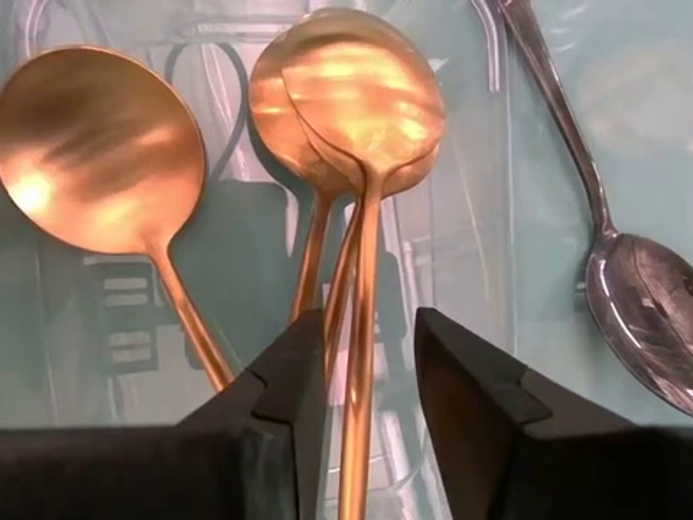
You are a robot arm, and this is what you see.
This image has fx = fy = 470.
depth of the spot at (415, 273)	156 millimeters
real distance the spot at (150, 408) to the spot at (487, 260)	118 millimeters
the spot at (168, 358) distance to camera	137 millimeters
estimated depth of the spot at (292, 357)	80 millimeters
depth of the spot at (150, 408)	136 millimeters
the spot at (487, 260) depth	162 millimeters
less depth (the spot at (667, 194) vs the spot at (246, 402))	the spot at (246, 402)
